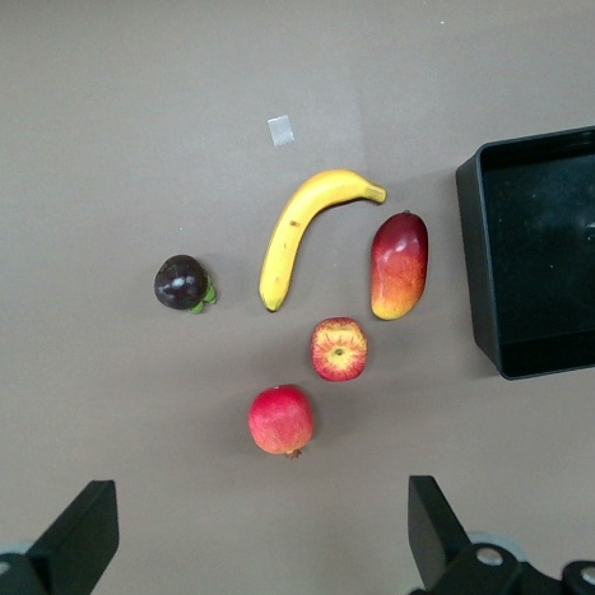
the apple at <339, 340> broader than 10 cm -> no
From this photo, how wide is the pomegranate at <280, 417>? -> 7.3 cm
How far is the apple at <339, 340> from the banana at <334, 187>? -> 16.9 cm
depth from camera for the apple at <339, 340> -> 55.0 cm
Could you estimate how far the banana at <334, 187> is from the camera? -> 54.3 cm
